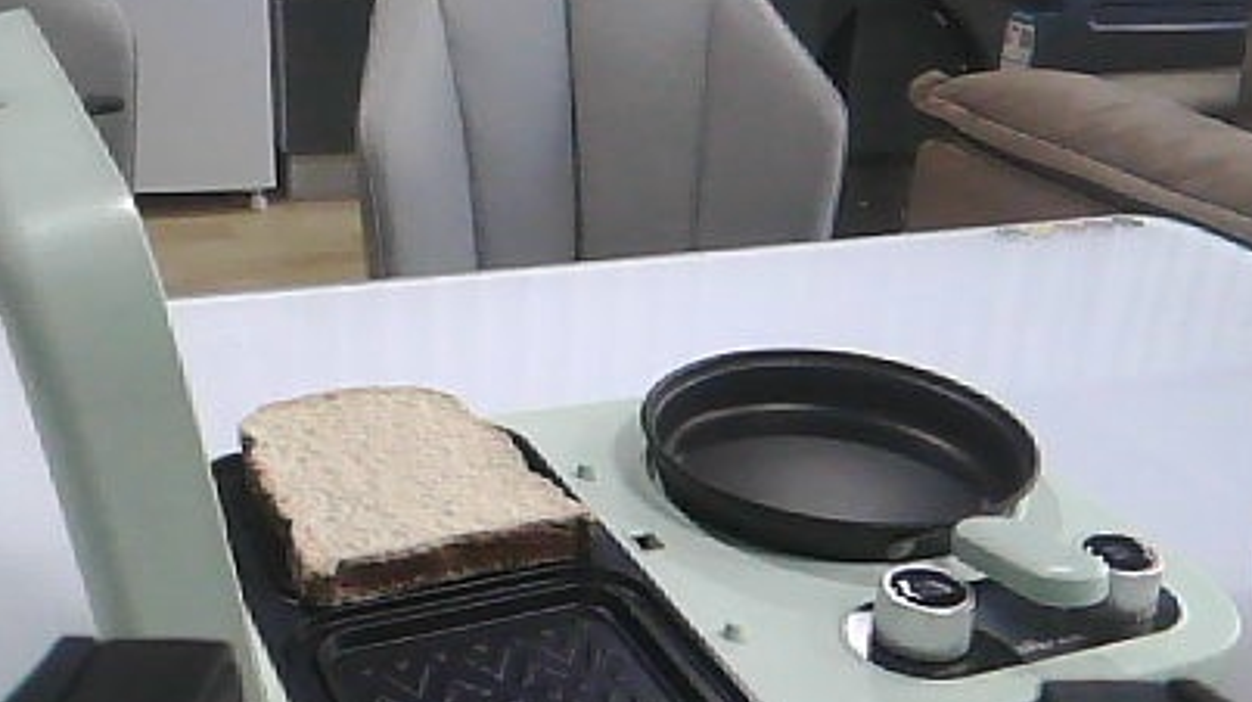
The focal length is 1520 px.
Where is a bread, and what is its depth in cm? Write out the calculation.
Location: (396, 492)
Opposite edges: (268, 511), (523, 459)
Apparent span = sqrt((523 - 268)^2 + (511 - 459)^2) = 260 px
True span: about 10.0 cm
Distance = focal length * true span / apparent span = 1520 * 10.0 / 260 = 58.5 cm
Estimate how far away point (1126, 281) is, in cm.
107.7
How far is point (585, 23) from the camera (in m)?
1.497
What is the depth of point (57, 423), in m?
0.321
